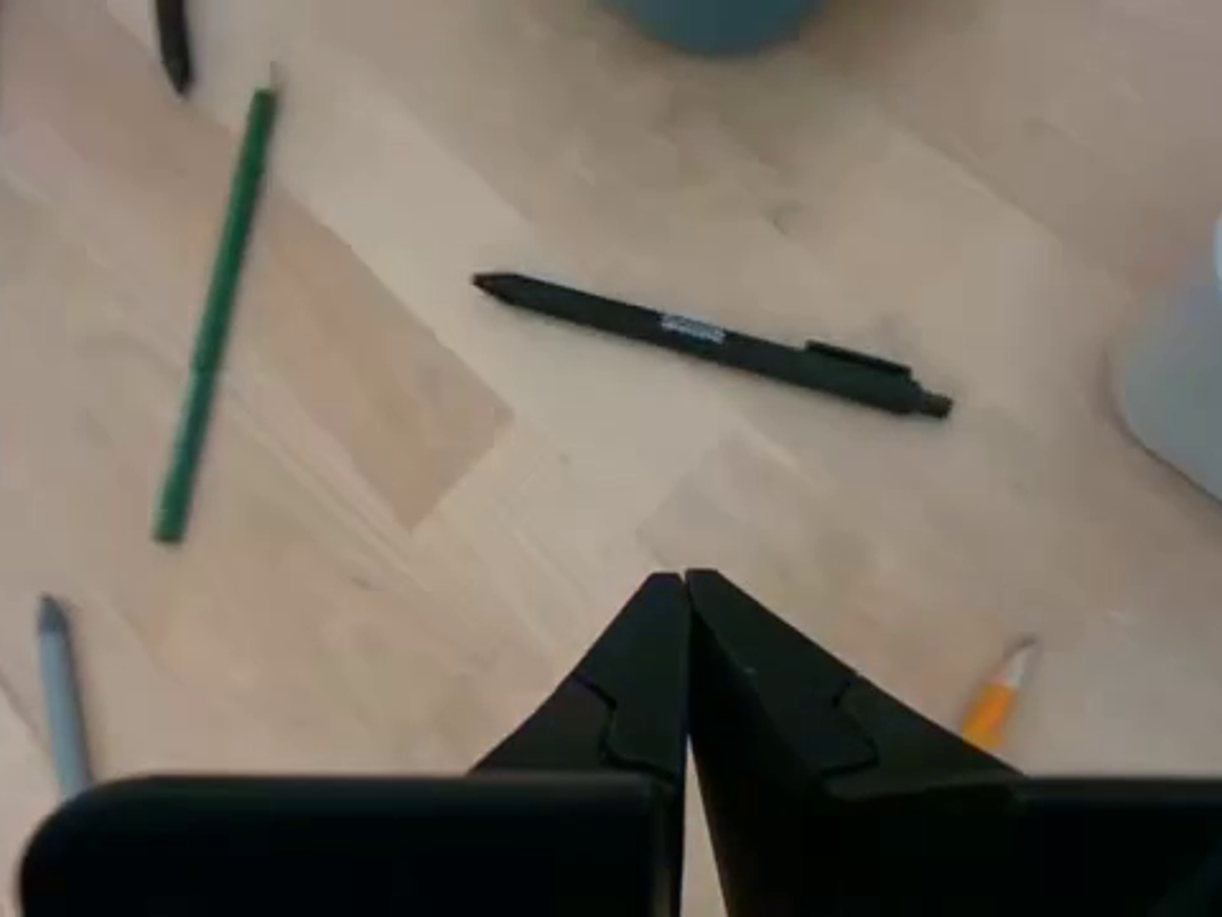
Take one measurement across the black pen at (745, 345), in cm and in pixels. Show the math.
Actual size ≈ 14.0 cm
Endpoints: (486, 273), (950, 403)
Size in the image = √((950 - 486)² + (403 - 273)²) = 482 px
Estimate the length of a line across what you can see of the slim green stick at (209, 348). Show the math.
Actual size ≈ 16.2 cm
Endpoints: (166, 543), (267, 88)
Size in the image = √((267 - 166)² + (543 - 88)²) = 466 px
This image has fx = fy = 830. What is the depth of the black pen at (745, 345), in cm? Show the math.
Distance = focal length × actual size / size in the image = 830 × 14.0 / 482 = 24.1 cm
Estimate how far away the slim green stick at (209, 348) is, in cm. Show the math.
Distance = focal length × actual size / size in the image = 830 × 16.2 / 466 = 28.9 cm
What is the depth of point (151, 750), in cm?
26.3
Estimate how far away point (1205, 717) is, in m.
0.201
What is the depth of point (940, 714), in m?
0.215
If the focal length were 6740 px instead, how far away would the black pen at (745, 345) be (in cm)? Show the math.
Distance = focal length × actual size / size in the image = 6740 × 14.0 / 482 = 195.8 cm
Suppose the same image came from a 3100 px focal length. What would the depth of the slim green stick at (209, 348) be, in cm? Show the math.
Distance = focal length × actual size / size in the image = 3100 × 16.2 / 466 = 107.8 cm
